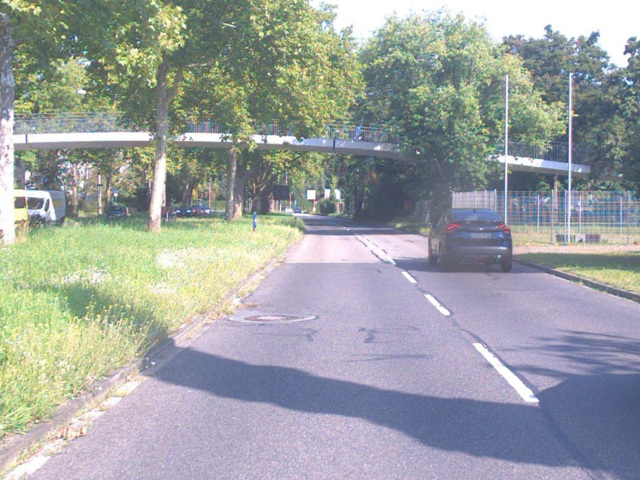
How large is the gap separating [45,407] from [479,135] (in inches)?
1780

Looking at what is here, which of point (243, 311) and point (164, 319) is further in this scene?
point (243, 311)

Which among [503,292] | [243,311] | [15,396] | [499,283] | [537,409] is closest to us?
[15,396]

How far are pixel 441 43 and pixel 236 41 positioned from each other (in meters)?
18.9

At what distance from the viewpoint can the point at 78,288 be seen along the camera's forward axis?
1029 cm

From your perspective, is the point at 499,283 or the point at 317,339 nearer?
the point at 317,339

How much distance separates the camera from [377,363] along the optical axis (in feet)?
29.2

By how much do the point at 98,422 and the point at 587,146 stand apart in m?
66.7

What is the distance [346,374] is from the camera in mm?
8239

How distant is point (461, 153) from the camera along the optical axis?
4985 cm

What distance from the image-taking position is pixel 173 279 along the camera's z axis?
46.3 ft

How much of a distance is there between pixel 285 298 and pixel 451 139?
36358 mm

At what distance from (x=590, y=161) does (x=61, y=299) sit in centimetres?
5093

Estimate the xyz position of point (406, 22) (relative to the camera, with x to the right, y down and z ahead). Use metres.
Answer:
(4.72, -11.27, 48.67)

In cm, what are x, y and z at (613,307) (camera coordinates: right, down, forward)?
(449, 99, 1368)

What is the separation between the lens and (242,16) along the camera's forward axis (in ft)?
104

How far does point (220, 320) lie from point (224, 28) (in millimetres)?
21163

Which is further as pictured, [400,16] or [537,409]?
[400,16]

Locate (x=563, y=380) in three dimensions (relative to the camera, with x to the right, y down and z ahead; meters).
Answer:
(2.13, 1.17, 7.84)

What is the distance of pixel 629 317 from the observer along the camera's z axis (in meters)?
12.6

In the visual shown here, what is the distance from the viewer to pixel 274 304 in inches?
574

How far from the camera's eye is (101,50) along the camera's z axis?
24385mm

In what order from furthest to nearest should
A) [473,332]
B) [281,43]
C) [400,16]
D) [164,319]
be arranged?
1. [400,16]
2. [281,43]
3. [473,332]
4. [164,319]
